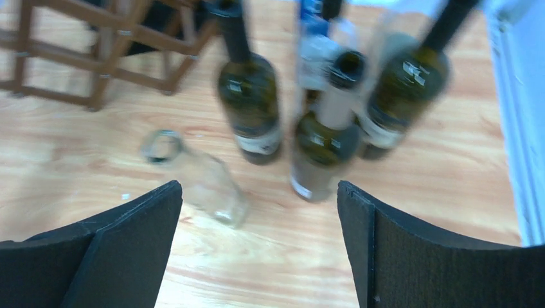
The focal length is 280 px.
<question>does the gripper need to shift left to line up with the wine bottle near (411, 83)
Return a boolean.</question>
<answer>False</answer>
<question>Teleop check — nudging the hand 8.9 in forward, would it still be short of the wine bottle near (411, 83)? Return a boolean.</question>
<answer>False</answer>
